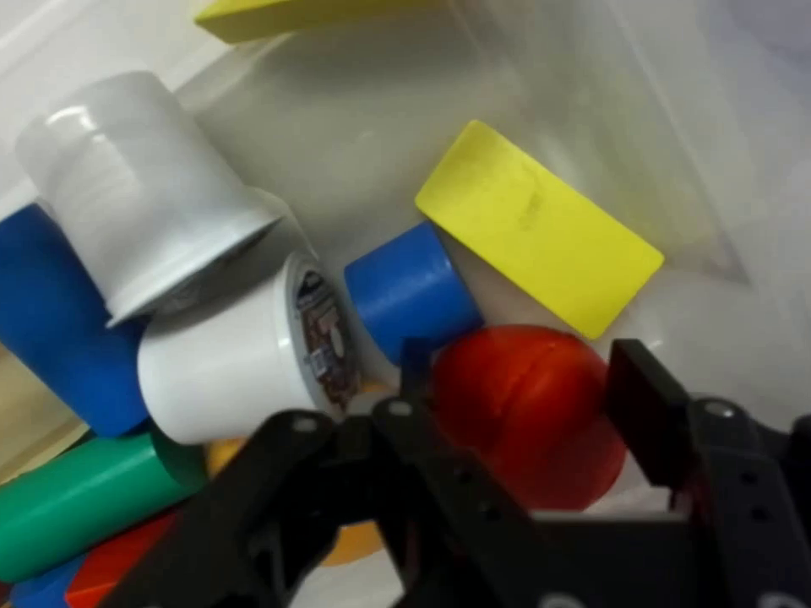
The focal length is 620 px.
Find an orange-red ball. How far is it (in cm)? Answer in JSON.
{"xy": [527, 427], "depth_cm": 15.7}
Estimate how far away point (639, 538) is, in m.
0.092
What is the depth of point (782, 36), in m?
0.174
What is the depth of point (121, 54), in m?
0.163
